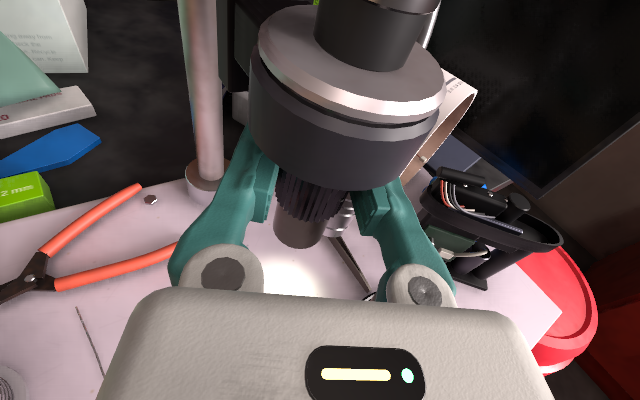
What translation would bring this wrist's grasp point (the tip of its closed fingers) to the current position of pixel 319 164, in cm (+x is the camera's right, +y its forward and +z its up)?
(0.1, -5.0, -1.4)

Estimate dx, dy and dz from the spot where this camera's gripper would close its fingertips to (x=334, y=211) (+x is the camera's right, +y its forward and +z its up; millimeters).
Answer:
(7, -7, -27)

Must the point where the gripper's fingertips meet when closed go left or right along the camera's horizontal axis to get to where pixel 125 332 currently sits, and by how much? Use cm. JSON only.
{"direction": "left", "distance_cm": 2.7}

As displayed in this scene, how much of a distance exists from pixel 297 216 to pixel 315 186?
0.020 metres

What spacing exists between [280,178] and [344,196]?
0.025m

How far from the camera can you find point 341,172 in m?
0.072

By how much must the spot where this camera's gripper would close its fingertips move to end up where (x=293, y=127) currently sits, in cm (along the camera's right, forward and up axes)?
(-0.5, -5.5, -0.6)

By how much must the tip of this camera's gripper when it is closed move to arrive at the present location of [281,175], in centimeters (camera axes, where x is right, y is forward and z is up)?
(-1.3, -1.5, -1.4)

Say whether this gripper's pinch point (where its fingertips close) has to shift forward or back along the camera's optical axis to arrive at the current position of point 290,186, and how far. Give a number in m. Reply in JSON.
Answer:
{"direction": "back", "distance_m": 0.019}

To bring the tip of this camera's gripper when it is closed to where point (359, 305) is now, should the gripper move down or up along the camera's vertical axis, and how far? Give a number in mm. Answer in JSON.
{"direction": "down", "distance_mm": 42}

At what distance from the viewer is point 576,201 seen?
4.326ft

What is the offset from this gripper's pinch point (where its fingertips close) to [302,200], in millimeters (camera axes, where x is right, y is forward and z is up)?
(-5, -17, -23)

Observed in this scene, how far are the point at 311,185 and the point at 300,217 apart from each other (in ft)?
0.063

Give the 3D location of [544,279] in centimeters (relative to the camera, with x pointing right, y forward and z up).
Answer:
(43.0, 55.2, -15.2)

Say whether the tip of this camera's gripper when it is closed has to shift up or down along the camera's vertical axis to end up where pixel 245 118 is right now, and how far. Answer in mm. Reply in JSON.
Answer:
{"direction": "up", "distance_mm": 69}

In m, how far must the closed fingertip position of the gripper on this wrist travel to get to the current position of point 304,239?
0.041

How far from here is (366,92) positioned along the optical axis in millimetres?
61

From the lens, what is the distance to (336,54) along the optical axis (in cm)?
6.6

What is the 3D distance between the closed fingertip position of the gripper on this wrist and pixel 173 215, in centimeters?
16.2

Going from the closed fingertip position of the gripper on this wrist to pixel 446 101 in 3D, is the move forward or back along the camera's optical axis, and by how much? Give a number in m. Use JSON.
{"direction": "forward", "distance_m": 0.097}
